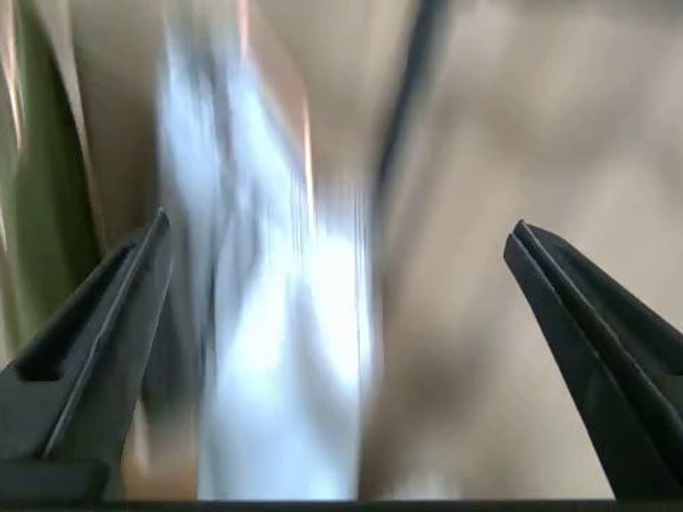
Q1. Estimate the true distance between the spot at pixel [548, 169] and the spot at pixel [547, 175]. I need it in centimeters. Leave out the unit.
A1. 0.7

Q2. State how much farther from the camera the spot at pixel [663, 242] is than the spot at pixel [498, 114]. I need it in centimeters. Leave out the unit.
A2. 7.1

Q3. The spot at pixel [626, 172] — depth in centimeters? Leave out the unit.
A3. 49.3

Q4. What's the z-distance of the spot at pixel [548, 169] from the camera in centimeters? Leave out the unit.
A4. 49.8

Q5. Pick the farther one: the spot at pixel [628, 20] or the spot at pixel [547, 175].
A5. spot at pixel [547, 175]

